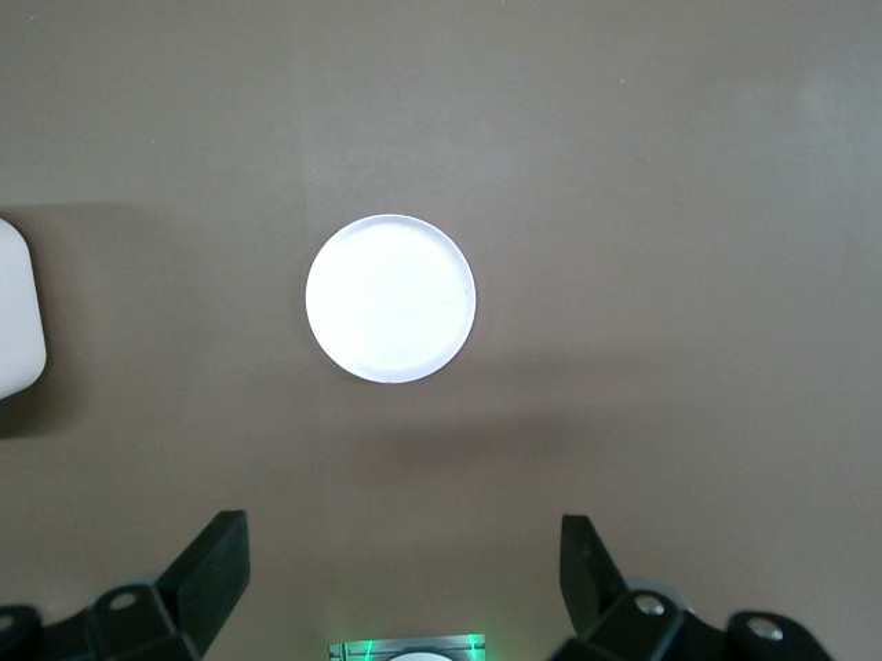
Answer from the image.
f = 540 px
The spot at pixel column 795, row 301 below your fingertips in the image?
No
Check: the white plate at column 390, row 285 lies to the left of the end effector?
Yes
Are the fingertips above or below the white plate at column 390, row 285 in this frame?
Below
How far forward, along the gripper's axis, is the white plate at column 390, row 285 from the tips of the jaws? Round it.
17 in
